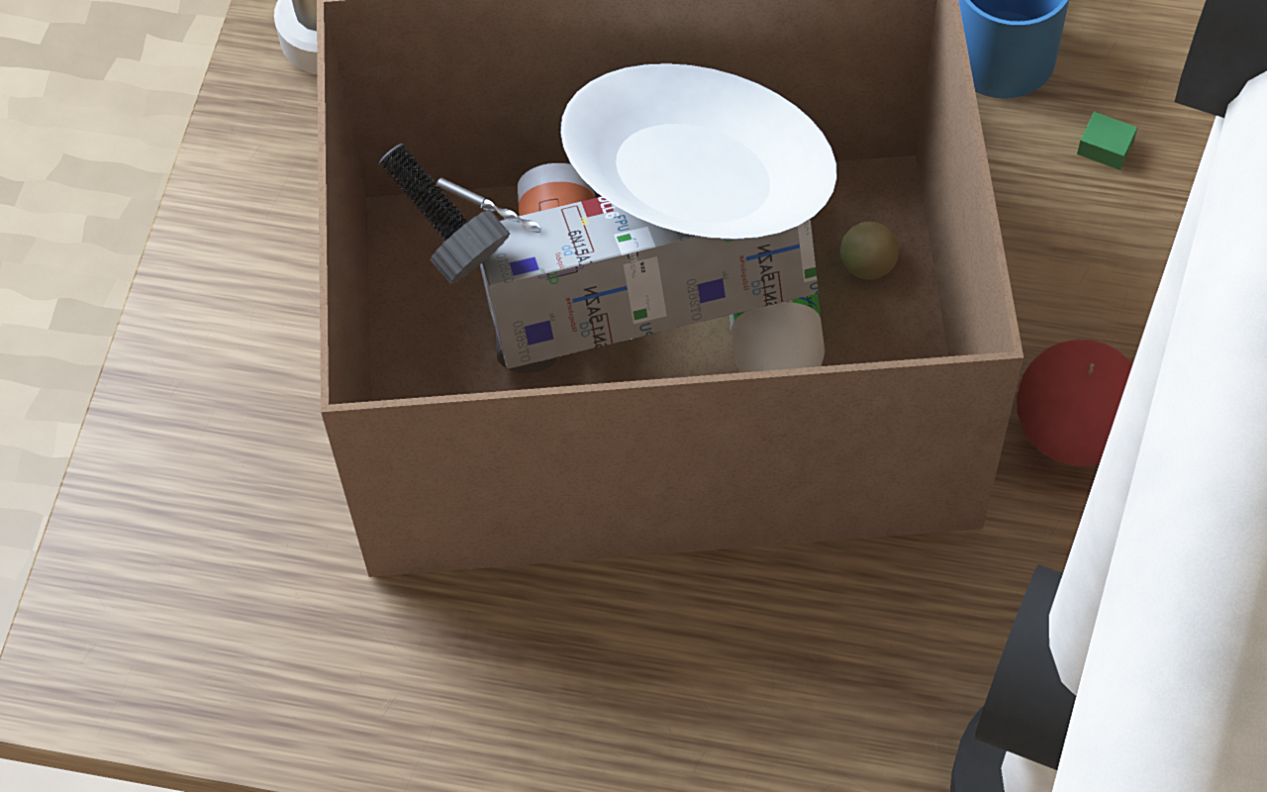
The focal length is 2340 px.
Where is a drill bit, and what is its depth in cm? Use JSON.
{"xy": [486, 204], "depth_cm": 147.0}
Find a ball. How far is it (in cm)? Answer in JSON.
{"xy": [869, 250], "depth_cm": 158.2}
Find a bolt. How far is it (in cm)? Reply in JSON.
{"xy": [441, 214], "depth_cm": 142.3}
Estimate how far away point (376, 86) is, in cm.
154.8
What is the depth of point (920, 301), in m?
1.604
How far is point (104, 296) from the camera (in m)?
2.420
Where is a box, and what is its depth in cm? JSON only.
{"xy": [629, 278], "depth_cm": 144.9}
